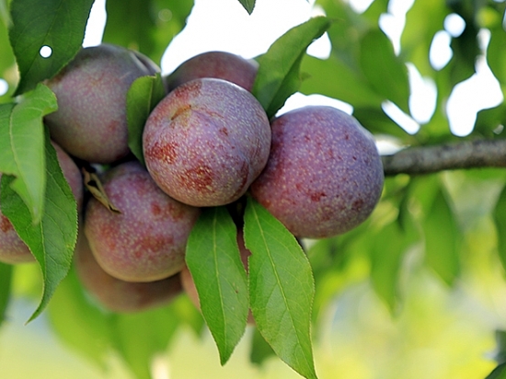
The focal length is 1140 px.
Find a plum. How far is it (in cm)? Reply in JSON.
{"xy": [320, 172], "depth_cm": 41.5}
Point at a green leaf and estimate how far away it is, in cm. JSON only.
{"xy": [281, 288], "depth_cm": 38.8}
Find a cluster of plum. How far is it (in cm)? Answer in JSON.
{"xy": [180, 170], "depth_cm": 40.3}
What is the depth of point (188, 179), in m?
0.403
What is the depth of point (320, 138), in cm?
42.0
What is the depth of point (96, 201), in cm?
44.0
